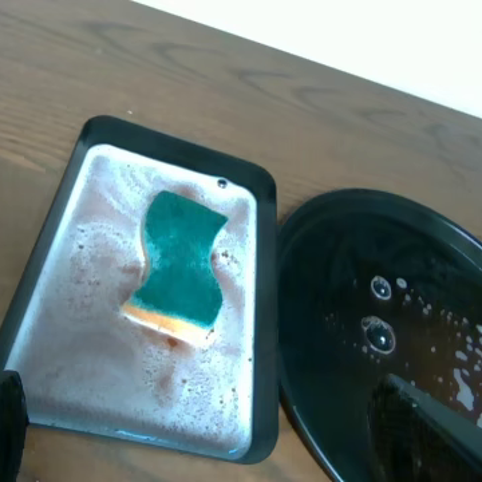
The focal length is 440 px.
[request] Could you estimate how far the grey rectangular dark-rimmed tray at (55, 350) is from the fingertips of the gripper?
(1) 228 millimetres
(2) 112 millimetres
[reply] 1
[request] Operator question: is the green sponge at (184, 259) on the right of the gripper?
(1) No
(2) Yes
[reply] 1
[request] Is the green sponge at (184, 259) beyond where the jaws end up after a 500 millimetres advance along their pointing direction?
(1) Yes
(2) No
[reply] 2
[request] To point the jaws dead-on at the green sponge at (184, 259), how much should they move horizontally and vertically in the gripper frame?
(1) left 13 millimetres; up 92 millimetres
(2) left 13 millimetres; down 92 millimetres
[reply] 2
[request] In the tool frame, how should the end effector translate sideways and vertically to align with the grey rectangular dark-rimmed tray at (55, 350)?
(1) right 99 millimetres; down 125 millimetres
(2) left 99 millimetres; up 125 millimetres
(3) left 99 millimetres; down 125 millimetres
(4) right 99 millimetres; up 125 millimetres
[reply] 3
